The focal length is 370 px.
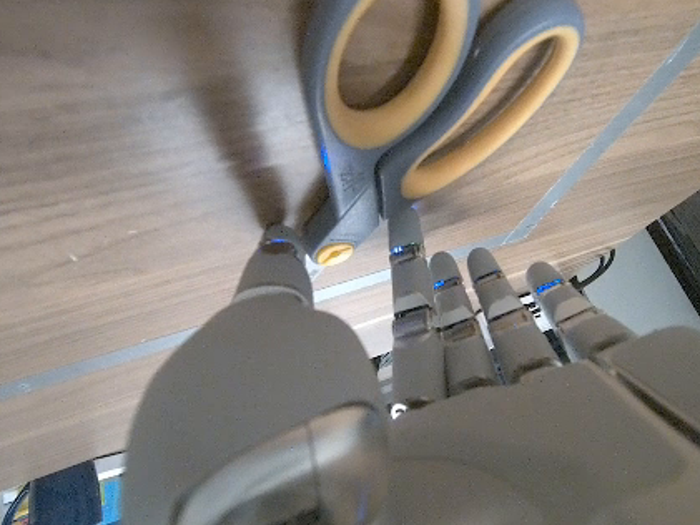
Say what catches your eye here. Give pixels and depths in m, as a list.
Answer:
- scissors [424,77]: 0.104 m

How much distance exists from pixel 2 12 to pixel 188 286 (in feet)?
0.374

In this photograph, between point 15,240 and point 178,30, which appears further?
point 15,240

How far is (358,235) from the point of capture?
0.154m

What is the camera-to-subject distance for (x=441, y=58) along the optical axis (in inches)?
3.90

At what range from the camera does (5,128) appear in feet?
0.301

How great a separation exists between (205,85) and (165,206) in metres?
0.046

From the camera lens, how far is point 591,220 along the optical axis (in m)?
0.297

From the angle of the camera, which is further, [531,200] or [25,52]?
[531,200]

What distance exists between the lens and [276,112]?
0.363 ft

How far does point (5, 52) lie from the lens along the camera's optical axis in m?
0.080

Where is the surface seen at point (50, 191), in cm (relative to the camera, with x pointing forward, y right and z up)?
(10.9, -8.1, 1.7)

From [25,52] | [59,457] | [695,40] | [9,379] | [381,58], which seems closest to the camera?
[25,52]

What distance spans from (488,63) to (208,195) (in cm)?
9.4

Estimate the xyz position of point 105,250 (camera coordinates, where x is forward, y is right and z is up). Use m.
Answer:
(0.137, -0.085, 0.003)

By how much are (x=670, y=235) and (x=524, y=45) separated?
184.4 centimetres

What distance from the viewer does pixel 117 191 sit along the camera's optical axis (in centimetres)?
11.6

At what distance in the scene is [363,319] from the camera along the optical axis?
1.043 ft
